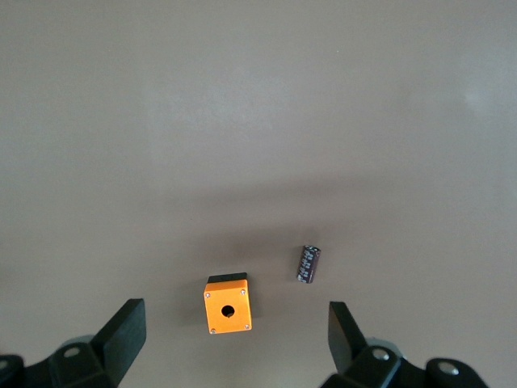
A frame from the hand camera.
Operator: Which way should I jog the tool to line it up with the small black ribbed block located at (309, 264), left or right? Format: JSON
Robot: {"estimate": "right"}
Operator: Given the gripper's current pointing direction, how far ahead of the fingertips is the small black ribbed block located at (309, 264)? Report lengths in centimetres. Format: JSON
Robot: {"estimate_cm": 37.6}
